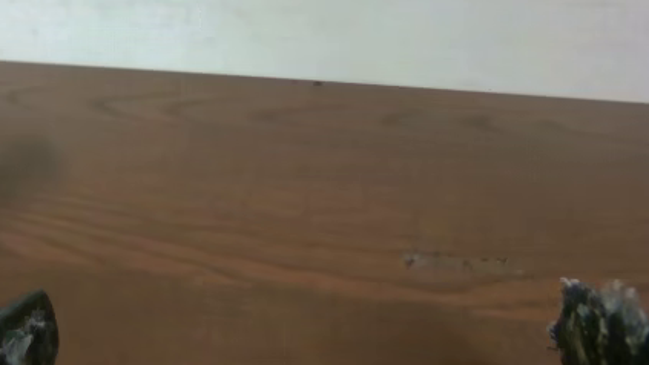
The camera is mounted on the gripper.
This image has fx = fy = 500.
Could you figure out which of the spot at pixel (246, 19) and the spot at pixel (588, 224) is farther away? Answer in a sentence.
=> Comparing the spot at pixel (588, 224) and the spot at pixel (246, 19), the more distant object is the spot at pixel (246, 19).
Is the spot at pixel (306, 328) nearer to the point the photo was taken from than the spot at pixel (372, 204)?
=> yes
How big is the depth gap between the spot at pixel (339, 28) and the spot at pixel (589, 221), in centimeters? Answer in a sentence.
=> The extra depth of the spot at pixel (339, 28) over the spot at pixel (589, 221) is 18 cm.
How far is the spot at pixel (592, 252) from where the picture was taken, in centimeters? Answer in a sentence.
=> The z-distance from the camera to the spot at pixel (592, 252) is 37 cm.
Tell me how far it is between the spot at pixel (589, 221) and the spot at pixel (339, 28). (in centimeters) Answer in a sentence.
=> From the spot at pixel (589, 221) to the spot at pixel (339, 28) it is 33 cm.
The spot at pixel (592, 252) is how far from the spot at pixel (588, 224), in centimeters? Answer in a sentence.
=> The spot at pixel (592, 252) lies at a distance from the spot at pixel (588, 224) of about 3 cm.
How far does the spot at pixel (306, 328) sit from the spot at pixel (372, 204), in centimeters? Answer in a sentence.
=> Going straight from the spot at pixel (372, 204) to the spot at pixel (306, 328) covers 14 cm.
